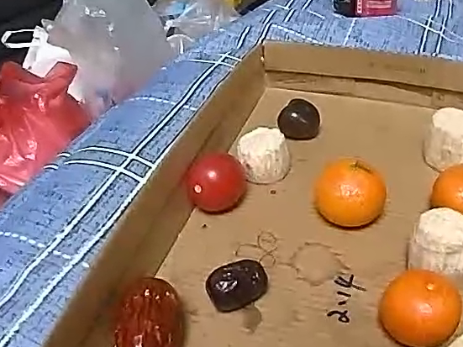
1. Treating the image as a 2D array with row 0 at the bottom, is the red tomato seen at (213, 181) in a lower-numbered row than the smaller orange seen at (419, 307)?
No.
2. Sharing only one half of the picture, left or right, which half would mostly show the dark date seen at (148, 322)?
Left.
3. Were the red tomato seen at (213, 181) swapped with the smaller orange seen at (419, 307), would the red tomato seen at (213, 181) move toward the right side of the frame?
Yes.
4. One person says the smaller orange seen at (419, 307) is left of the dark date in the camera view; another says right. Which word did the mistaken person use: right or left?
Left.
